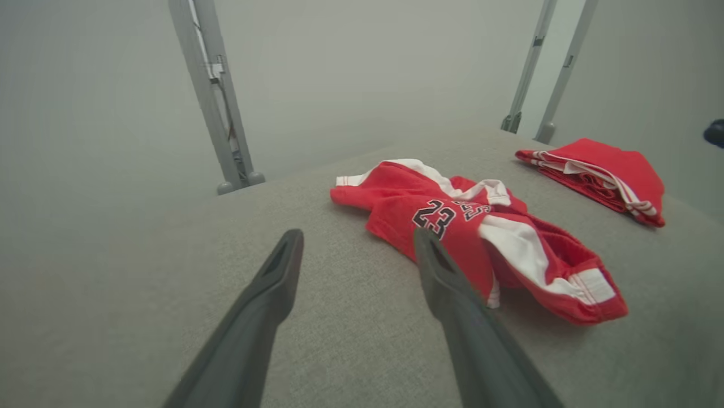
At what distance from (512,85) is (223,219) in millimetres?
1075

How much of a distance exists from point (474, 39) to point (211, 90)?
730 mm

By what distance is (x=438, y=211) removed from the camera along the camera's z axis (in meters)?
0.24

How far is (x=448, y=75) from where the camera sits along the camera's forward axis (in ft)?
2.71

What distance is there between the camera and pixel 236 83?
0.57m

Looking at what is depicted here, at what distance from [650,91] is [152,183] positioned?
1265mm

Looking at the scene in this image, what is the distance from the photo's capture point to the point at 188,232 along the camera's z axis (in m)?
0.33

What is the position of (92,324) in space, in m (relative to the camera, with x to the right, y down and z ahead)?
(-0.229, 0.092, 0.226)

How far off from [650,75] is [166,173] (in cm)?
123.1

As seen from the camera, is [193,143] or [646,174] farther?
[193,143]

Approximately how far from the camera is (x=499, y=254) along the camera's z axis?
20.2 centimetres

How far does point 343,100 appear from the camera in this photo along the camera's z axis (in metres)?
0.71

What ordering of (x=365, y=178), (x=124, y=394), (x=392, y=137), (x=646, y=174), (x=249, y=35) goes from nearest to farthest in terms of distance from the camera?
(x=124, y=394) < (x=365, y=178) < (x=646, y=174) < (x=249, y=35) < (x=392, y=137)

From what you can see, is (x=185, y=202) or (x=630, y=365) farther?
(x=185, y=202)

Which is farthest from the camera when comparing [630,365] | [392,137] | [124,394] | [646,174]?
[392,137]

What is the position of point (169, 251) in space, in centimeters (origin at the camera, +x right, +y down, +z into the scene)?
(-20.8, 3.8, 29.7)

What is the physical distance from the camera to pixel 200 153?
0.60 metres

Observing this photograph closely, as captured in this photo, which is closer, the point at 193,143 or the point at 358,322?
the point at 358,322

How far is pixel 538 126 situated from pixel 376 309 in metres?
1.13

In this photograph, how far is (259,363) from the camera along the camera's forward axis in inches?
2.57

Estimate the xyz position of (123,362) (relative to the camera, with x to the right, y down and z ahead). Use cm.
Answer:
(-17.8, 11.0, 20.0)

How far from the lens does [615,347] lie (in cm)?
22.0

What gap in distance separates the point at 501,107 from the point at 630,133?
39.8 cm
